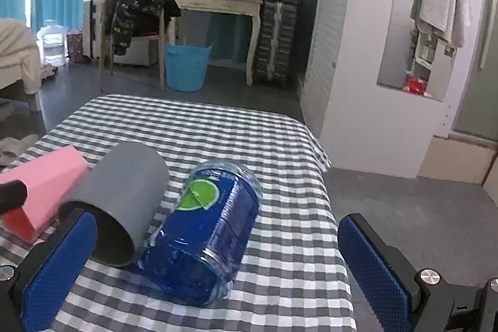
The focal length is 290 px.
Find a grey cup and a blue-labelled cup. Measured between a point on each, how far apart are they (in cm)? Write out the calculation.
Grey cup: pixel (125, 203), depth ≈ 20.0 cm
Blue-labelled cup: pixel (209, 231), depth ≈ 18.1 cm
Difference in the image plane ≈ 6.4 cm
Depth difference = 20.0 - 18.1 = 1.9 cm
Distance = √(difference in the image plane² + depth difference²) = √(6.4² + 1.9²) = 6.7 cm
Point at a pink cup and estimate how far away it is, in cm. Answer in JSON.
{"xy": [45, 189], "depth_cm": 22.0}
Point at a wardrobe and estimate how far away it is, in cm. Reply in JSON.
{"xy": [383, 1], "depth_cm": 97.6}
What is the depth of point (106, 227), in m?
0.240
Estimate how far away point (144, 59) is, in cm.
257.6
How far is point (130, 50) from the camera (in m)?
2.556
